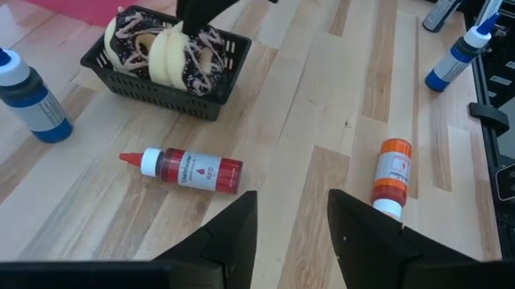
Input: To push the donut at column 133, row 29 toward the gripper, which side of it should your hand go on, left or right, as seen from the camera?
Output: left
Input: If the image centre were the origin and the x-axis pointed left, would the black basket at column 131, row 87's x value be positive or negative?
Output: positive
